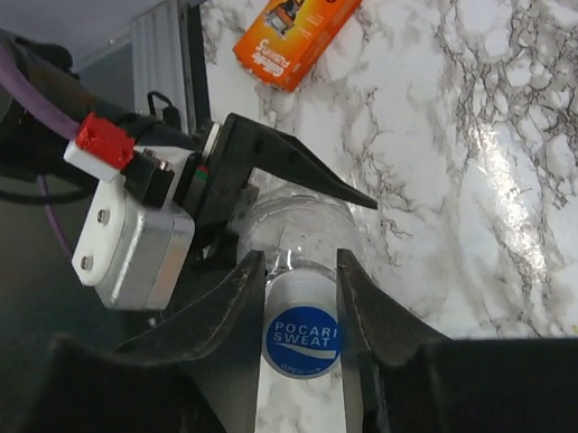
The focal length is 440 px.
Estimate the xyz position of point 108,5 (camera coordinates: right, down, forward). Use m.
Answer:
(-0.276, -0.324, 0.677)

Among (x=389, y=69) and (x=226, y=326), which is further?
(x=389, y=69)

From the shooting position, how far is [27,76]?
19.0 centimetres

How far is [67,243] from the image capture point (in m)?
0.655

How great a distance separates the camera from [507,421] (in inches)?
1.17

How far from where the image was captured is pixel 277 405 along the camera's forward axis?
45.9 centimetres

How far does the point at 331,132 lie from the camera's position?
495mm

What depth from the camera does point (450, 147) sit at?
1.398 ft

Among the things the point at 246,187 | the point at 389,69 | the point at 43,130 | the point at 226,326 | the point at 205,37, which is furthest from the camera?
the point at 205,37

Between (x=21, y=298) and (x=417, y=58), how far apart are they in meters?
0.655

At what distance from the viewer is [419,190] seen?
1.420 feet

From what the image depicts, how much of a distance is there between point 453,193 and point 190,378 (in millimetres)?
397

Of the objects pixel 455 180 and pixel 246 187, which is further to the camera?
pixel 455 180

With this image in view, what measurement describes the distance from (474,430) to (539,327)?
0.394 metres

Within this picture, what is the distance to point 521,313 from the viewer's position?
1.208 ft

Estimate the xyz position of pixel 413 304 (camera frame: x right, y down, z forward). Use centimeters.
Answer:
(11.9, 8.4, 41.4)

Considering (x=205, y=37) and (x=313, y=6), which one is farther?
(x=205, y=37)

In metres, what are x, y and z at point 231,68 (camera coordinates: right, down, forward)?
(-0.077, -0.198, 0.589)

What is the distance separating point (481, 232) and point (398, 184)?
0.095m

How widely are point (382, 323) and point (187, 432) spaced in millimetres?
39

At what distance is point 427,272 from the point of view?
41.3 centimetres

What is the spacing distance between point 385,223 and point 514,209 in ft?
0.399

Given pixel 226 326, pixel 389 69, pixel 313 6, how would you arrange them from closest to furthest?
pixel 226 326 < pixel 389 69 < pixel 313 6
